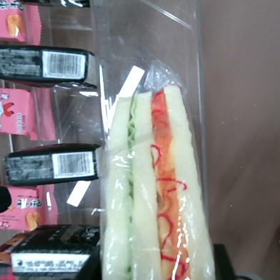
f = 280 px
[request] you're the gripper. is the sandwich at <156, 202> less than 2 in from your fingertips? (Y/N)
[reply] Y
